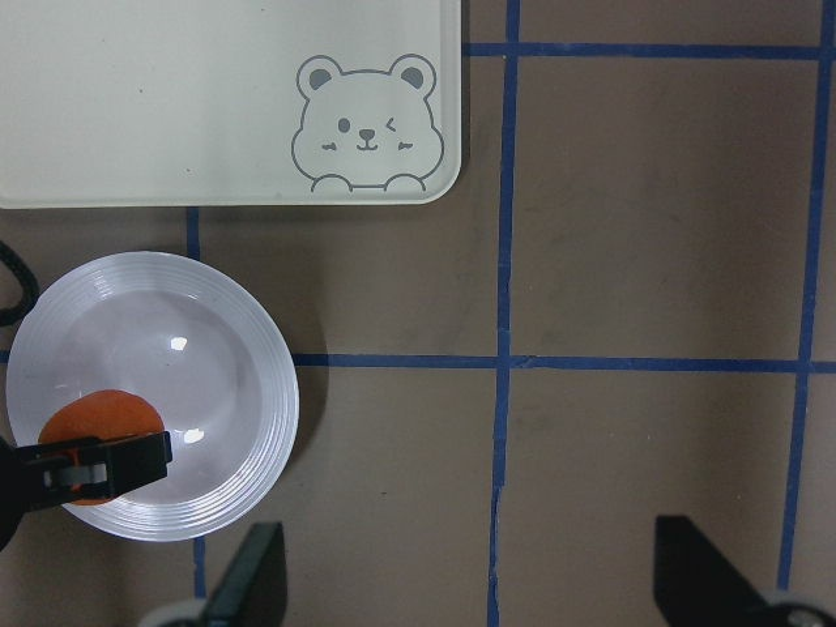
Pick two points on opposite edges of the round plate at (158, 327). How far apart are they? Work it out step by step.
True size: about 22.4 cm
Edge pixels: (66, 276), (243, 513)
Size in pixels = sqrt((243 - 66)^2 + (513 - 276)^2) = 296 px
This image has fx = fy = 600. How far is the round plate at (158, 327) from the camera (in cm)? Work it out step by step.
Distance from the camera = focal length * true size / size in pixels = 600 * 22.4 / 296 = 45.4 cm
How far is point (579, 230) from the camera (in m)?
0.470
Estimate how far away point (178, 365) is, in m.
0.481
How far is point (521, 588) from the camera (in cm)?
50.4
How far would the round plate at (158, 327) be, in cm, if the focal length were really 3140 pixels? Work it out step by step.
Distance from the camera = focal length * true size / size in pixels = 3140 * 22.4 / 296 = 237.6 cm
